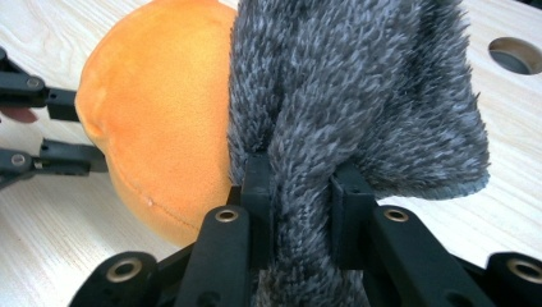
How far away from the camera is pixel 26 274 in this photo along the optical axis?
172 millimetres

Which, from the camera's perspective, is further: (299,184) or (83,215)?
(83,215)

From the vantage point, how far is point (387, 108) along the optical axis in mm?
97

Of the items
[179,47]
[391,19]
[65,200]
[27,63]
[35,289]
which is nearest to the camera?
[391,19]

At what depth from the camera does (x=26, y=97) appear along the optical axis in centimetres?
15.9

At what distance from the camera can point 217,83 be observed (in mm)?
124

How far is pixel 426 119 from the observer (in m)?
0.09

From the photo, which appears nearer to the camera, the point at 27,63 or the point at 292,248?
the point at 292,248

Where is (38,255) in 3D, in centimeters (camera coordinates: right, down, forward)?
(-14.9, 6.6, 17.7)

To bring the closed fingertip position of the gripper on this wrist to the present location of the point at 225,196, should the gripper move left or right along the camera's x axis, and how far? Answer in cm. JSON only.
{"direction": "left", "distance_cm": 2.4}

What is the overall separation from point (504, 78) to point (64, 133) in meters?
0.38

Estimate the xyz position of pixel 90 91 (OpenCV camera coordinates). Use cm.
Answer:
(-6.9, -2.4, 10.6)

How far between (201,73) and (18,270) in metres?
0.17

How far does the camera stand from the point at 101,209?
0.19 m

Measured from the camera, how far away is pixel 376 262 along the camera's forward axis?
69mm

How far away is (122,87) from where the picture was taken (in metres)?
0.11

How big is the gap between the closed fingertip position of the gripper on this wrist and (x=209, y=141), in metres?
0.04

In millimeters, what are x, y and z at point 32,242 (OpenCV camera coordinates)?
(-156, 59, 181)

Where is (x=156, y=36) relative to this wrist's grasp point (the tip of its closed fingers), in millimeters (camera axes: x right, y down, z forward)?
(-62, -61, 17)

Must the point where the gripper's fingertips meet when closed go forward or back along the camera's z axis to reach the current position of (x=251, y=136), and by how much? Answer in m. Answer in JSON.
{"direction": "back", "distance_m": 0.023}

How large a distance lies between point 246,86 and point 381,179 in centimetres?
5.9

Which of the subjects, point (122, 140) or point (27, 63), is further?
point (27, 63)

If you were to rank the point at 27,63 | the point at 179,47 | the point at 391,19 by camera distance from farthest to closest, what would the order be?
1. the point at 27,63
2. the point at 179,47
3. the point at 391,19

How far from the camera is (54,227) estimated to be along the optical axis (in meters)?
0.19

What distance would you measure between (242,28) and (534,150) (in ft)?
0.82

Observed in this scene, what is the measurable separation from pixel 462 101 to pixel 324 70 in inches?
2.02

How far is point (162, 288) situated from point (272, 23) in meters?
0.07
